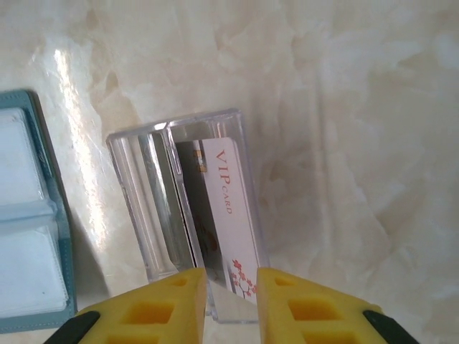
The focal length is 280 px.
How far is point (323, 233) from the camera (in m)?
0.191
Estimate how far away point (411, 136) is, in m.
0.174
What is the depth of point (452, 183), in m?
0.180
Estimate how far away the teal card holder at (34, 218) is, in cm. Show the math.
Actual span ≈ 14.6 cm
Edges: (38, 107), (38, 329)
Span in the image = 329 - 107 = 222 px
Depth = focal length · actual span / span in the image = 280 · 14.6 / 222 = 18.4 cm
